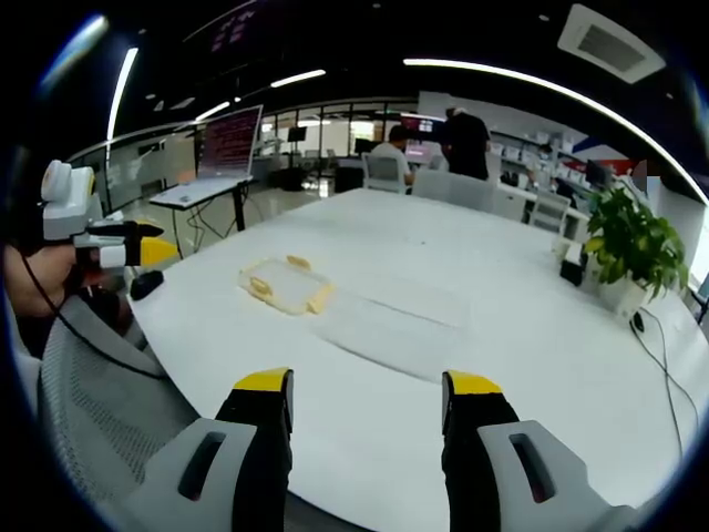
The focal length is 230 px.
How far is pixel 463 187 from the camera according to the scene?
1064 millimetres

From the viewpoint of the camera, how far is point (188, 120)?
400.0 centimetres

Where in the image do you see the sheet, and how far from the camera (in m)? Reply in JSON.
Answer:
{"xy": [389, 320], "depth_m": 0.346}

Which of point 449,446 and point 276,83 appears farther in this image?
point 276,83

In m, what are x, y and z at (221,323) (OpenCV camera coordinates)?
(-0.221, 0.082, 0.310)

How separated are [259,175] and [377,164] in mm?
3569

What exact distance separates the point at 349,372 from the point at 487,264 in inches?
17.52

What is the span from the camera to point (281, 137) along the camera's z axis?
4.886 m

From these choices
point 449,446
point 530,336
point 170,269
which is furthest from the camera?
point 170,269

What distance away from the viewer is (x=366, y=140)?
484.8 cm

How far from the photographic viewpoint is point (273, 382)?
0.086 metres

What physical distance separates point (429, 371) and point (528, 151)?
5937mm

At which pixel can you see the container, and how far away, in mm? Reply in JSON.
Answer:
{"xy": [288, 284], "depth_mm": 408}

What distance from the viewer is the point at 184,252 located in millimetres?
2177

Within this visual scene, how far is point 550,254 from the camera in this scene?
2.076 ft

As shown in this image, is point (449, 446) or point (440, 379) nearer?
point (449, 446)

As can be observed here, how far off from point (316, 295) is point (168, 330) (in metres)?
0.267

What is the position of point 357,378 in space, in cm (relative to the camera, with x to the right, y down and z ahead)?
(-0.7, 12.7, 25.4)

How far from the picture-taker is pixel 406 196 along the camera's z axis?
44.67 inches
